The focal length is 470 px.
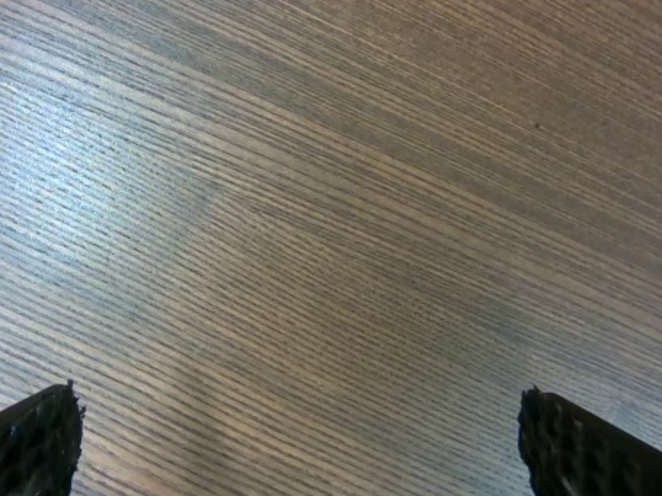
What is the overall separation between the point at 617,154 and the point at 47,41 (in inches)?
8.18

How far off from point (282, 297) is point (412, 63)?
0.10 meters

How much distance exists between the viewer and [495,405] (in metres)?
0.17

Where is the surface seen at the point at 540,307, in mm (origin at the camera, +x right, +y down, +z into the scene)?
(76, 22, 174)

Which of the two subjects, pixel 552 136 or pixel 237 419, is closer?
pixel 237 419

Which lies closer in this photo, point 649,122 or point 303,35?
point 303,35

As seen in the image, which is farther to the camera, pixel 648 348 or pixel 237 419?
pixel 648 348

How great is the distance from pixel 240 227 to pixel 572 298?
12.3cm

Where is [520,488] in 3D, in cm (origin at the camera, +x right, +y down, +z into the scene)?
(6.6, 8.5, 16.8)

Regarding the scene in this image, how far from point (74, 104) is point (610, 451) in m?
0.17

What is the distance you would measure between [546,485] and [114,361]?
0.12 meters

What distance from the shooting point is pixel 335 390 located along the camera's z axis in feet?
0.52

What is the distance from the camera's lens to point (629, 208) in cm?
18.4

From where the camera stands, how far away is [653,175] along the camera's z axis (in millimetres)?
186

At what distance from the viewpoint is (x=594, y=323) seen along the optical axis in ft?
0.58

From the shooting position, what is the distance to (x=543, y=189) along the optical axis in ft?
0.58

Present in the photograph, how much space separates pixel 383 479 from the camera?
160mm

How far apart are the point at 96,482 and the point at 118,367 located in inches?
1.41

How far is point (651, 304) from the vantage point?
0.18 meters

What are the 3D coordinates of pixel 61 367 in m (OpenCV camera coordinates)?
(-0.084, 0.037, 0.143)

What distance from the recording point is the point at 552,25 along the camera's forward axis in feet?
0.60
